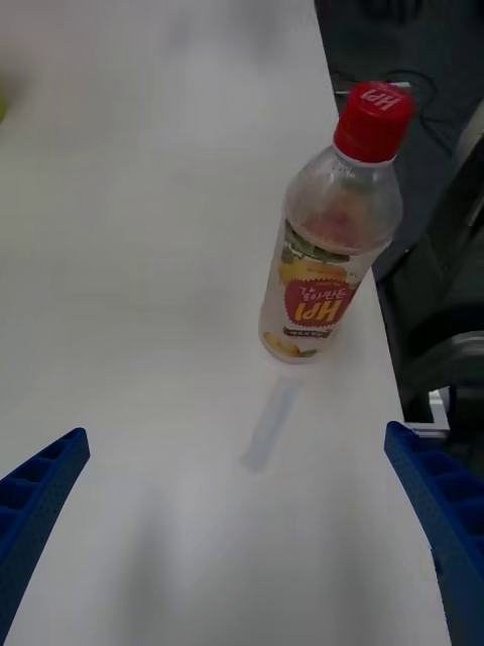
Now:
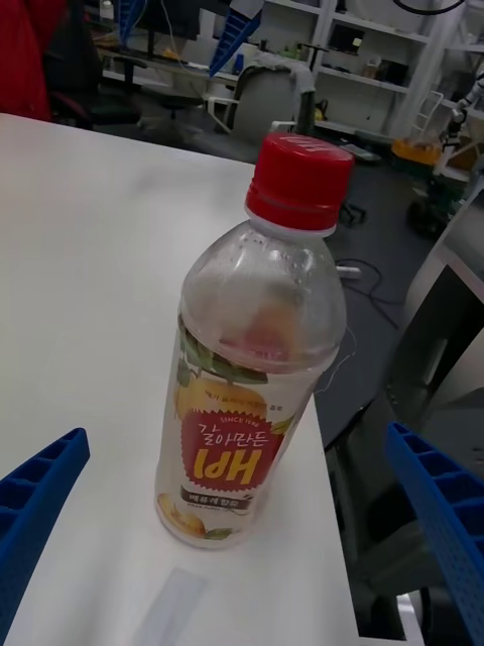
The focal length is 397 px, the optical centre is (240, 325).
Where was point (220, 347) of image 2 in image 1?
[319, 242]
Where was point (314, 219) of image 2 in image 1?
[383, 154]
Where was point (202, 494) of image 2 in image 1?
[299, 330]
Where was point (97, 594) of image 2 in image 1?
[237, 391]
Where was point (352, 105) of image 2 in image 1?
out of view
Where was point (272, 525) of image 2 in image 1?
[342, 346]
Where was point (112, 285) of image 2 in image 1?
[184, 167]
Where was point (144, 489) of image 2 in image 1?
[251, 330]
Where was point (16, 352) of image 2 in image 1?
[131, 240]
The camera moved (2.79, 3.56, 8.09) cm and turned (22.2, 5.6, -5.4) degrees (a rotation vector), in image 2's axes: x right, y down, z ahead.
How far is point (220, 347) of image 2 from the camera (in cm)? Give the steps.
In image 1: (319, 242)
Lens distortion: small
Corrected for the turn = (319, 242) rotated by (-22.2, -5.6, 5.4) degrees = (279, 404)
Disparity in x = 279 − 220 = 59 px
Pixels from centre = 279 − 240 = 39 px
Depth = (focal length × move right − pixels from centre × move ahead) / disparity = (397 × 2.79 − 39 × 8.09) / 59 = (1107.63 − 315.51) / 59 = 792.12 / 59 = 13.4 cm
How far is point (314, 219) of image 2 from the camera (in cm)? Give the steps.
In image 1: (383, 154)
Lens distortion: small
Corrected for the turn = (383, 154) rotated by (-22.2, -5.6, 5.4) degrees = (338, 330)
Disparity in y = 330 − 219 = 111 px
Pixels from centre = 330 − 325 = 5 px
Depth = (focal length × move down − pixels from centre × move ahead) / disparity = (397 × 3.56 − 5 × 8.09) / 111 = (1413.32 − 40.45) / 111 = 1372.87 / 111 = 12.4 cm
